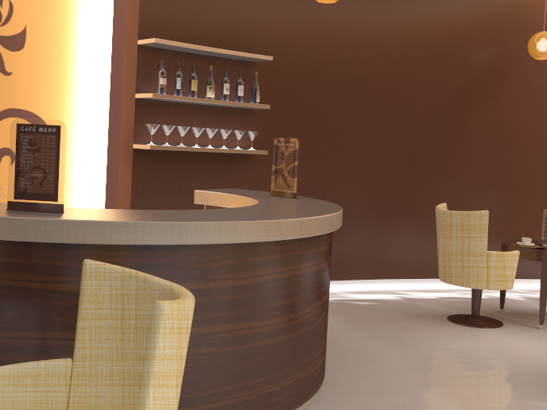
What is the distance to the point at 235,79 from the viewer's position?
6515mm

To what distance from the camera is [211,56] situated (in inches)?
249

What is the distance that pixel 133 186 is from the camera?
593cm

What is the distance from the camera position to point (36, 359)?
3.00 meters

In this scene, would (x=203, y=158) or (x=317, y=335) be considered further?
(x=203, y=158)

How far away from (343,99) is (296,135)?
0.67 meters

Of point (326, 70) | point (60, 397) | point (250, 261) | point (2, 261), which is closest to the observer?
point (60, 397)

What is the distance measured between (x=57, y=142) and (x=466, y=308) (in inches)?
190

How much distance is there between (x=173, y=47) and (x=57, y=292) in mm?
3361

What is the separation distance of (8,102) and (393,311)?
12.6 feet

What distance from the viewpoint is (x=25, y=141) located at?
3.13m

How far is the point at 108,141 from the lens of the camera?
723 cm

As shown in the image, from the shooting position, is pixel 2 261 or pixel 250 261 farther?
pixel 250 261

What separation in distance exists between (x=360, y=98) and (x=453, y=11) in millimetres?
1467

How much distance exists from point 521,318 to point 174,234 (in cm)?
451

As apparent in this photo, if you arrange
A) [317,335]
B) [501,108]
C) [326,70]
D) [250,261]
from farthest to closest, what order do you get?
[501,108], [326,70], [317,335], [250,261]

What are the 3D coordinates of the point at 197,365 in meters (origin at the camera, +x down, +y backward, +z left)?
(0.72, -3.20, 0.34)

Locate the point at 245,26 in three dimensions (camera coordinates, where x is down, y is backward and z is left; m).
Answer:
(-1.67, -6.52, 0.26)

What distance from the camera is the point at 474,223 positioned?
588 centimetres

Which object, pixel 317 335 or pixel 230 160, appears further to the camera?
pixel 230 160

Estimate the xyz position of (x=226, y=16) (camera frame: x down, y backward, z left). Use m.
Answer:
(-1.73, -6.38, 0.43)

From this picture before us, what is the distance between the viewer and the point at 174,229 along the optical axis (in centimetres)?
303

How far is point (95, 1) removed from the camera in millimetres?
6340
